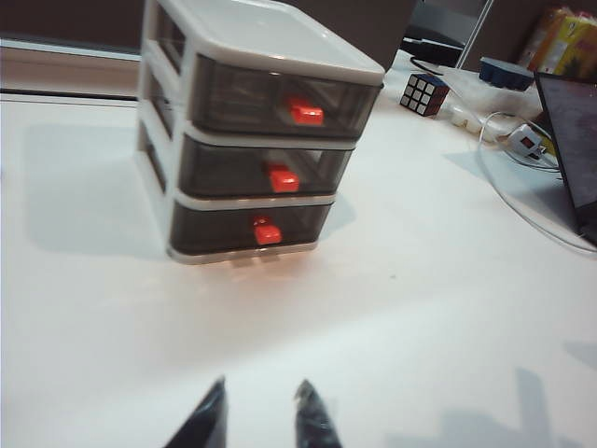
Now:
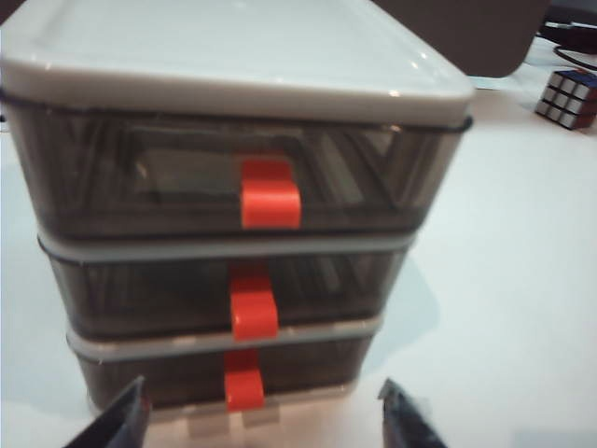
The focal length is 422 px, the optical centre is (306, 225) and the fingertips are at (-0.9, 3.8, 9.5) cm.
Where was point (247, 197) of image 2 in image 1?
[297, 109]
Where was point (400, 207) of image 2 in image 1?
[349, 129]
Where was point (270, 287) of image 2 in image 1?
[288, 169]
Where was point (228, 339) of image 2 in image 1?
[264, 200]
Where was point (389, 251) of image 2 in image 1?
[343, 151]
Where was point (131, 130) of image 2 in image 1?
[237, 75]
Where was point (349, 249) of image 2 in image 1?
[326, 149]
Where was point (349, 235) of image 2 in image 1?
[327, 140]
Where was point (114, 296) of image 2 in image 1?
[207, 172]
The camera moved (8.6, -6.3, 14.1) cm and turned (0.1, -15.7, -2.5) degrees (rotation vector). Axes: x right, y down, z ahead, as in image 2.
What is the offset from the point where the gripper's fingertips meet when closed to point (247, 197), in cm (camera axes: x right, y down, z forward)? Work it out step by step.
In image 1: (297, 109)
Lens distortion: small
Without the rotation = (297, 109) rotated by (-0.1, 15.7, 2.5) degrees = (420, 108)
Parallax in x = 420 − 247 = 173 px
Pixels from centre = 420 − 306 = 114 px
Depth = (focal length × move right − pixels from centre × move ahead) / parallax = (422 × 8.6 − 114 × 14.1) / 173 = (3629.2 − 1607.4) / 173 = 2021.8 / 173 = 11.7 cm
Right of the camera = (x − centre x) × depth / focal length = (247 − 306) × 11.7 / 422 = -1.6 cm
Down from the camera = (y − centre y) × depth / focal length = (197 − 225) × 11.7 / 422 = -0.8 cm
Offset = (right, down, depth) − fingertips = (-1.6, -0.8, 11.7) − (-0.9, 3.8, 9.5) = (-0.7, -4.6, 2.2) cm
Between the fingers? no
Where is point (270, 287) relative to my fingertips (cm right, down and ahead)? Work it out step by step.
In image 1: (288, 169)
Lens distortion: small
Without the rotation = (288, 169) rotated by (-0.1, 15.7, 2.5) degrees = (408, 170)
Parallax in x = 408 − 270 = 138 px
Pixels from centre = 408 − 306 = 102 px
Depth = (focal length × move right − pixels from centre × move ahead) / parallax = (422 × 8.6 − 102 × 14.1) / 138 = (3629.2 − 1438.2) / 138 = 2191 / 138 = 15.9 cm
Right of the camera = (x − centre x) × depth / focal length = (270 − 306) × 15.9 / 422 = -1.4 cm
Down from the camera = (y − centre y) × depth / focal length = (287 − 225) × 15.9 / 422 = 2.3 cm
Offset = (right, down, depth) − fingertips = (-1.4, 2.3, 15.9) − (-0.9, 3.8, 9.5) = (-0.5, -1.5, 6.4) cm
Between the fingers? no
